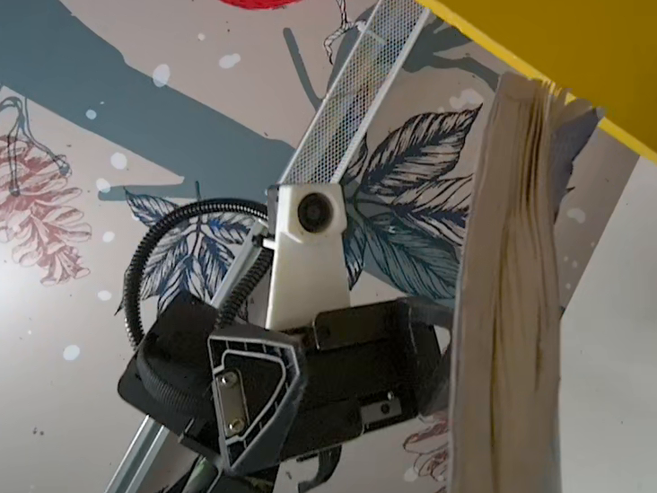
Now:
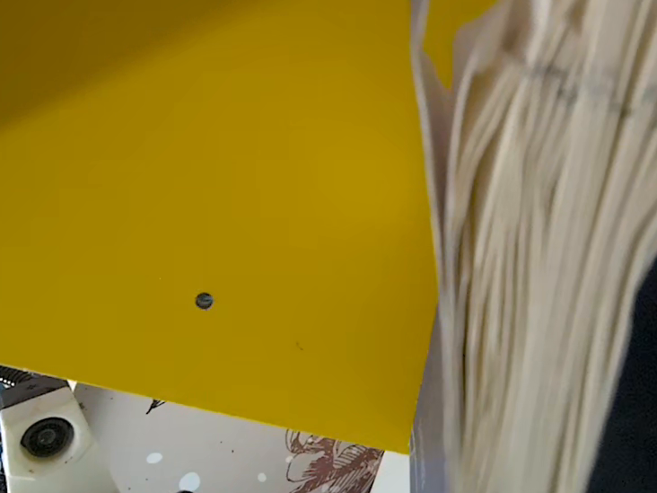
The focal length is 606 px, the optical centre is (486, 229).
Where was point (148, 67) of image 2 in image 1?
out of view
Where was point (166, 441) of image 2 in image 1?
hidden
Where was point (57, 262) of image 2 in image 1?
out of view
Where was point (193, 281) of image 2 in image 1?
out of view
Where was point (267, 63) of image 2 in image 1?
out of view
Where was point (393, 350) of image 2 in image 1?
out of view
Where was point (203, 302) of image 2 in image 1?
out of view
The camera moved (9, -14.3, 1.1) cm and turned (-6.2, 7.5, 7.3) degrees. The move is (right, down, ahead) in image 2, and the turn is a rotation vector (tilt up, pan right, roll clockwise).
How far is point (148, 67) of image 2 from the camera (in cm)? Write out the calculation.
Same point in image 1: out of view, so can't triangulate
Depth ≈ 20.6 cm
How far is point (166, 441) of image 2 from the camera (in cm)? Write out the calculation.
Same point in image 1: hidden, so can't triangulate
Depth ≈ 72.5 cm
